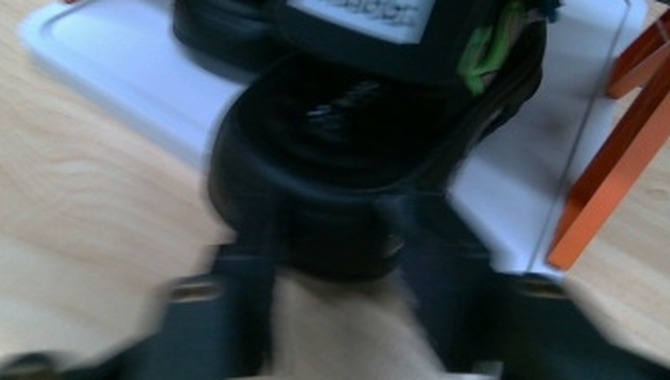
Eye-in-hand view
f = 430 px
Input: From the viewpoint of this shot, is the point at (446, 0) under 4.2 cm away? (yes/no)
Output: No.
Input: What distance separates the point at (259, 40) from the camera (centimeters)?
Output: 16.7
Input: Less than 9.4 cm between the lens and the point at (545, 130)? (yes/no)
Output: No.
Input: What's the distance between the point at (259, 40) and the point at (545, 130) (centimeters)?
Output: 12.3
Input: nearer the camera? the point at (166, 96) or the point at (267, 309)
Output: point at (267, 309)
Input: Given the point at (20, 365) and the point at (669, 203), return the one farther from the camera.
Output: point at (669, 203)
